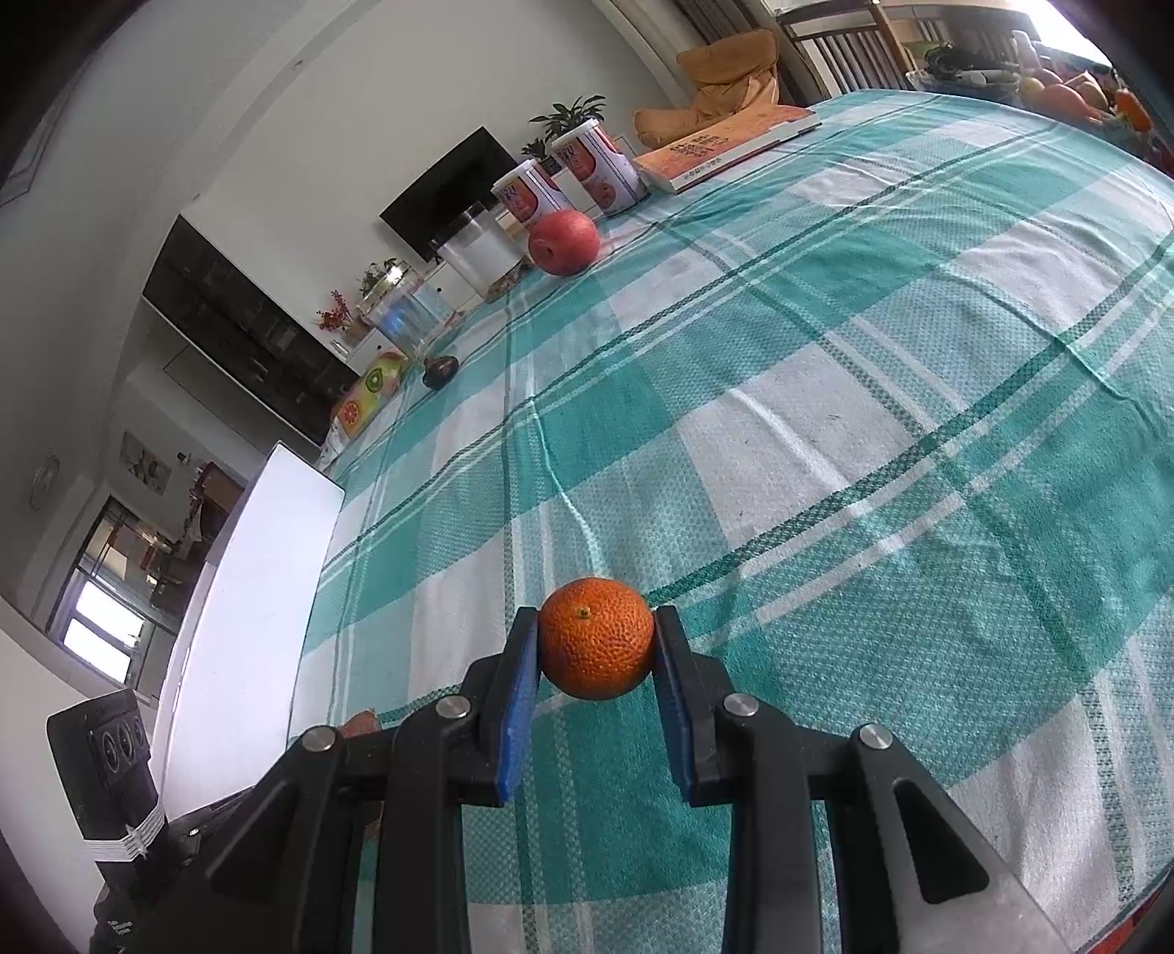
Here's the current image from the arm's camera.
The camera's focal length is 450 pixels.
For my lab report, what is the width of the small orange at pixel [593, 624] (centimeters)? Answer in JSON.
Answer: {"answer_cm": 2.7}
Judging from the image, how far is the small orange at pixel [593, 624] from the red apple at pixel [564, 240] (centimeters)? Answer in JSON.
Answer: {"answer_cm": 37.2}
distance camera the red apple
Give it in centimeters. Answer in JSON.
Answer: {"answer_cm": 36.0}
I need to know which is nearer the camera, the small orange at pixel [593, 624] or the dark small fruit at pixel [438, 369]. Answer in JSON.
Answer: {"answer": "small orange"}
